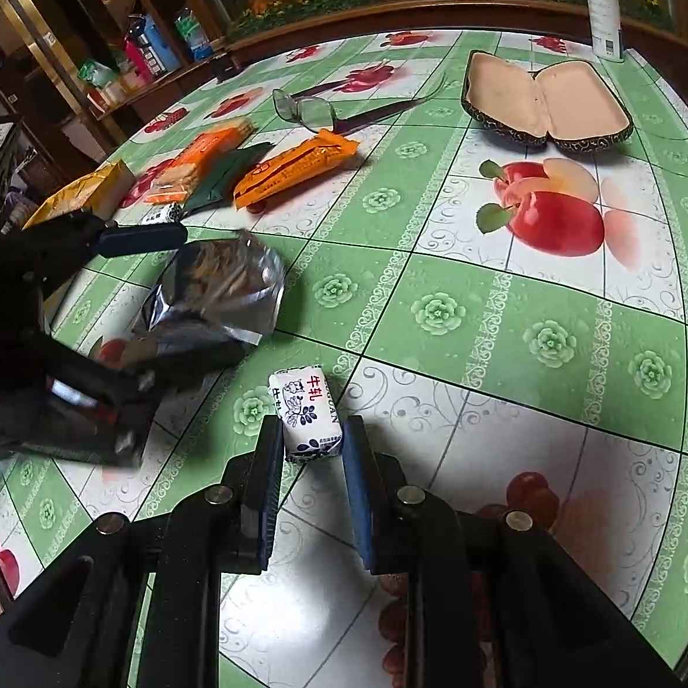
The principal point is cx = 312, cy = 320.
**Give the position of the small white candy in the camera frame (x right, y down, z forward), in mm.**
(-1, 29, 121)

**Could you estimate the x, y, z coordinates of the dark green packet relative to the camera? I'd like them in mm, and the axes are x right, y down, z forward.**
(-64, -121, 258)

